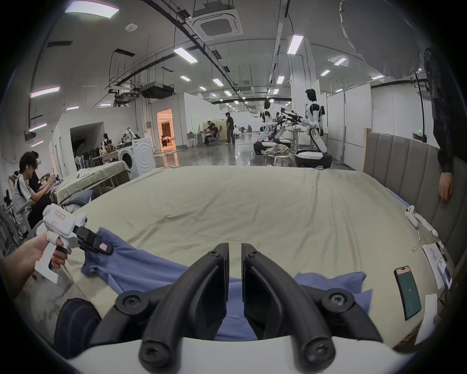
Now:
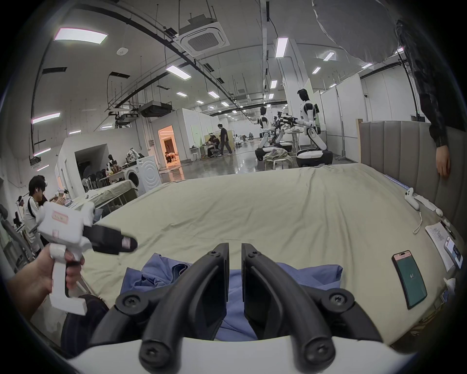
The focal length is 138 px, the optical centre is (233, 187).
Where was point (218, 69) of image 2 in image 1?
[226, 57]
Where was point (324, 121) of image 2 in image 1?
[327, 124]
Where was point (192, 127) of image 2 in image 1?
[192, 113]
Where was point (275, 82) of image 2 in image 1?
[282, 78]
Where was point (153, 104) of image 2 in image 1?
[155, 85]
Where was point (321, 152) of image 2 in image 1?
[321, 154]
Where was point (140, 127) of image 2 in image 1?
[139, 107]
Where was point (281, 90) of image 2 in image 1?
[287, 87]
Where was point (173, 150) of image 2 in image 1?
[169, 134]
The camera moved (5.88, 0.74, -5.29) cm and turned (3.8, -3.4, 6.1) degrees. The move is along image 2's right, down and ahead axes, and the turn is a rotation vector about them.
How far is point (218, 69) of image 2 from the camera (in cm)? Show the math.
In image 1: (226, 57)
Lens distortion: too large to triangulate
Estimated depth ≈ 584.2 cm
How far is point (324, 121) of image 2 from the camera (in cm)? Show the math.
In image 1: (327, 124)
Lens distortion: too large to triangulate
Estimated depth ≈ 322.9 cm
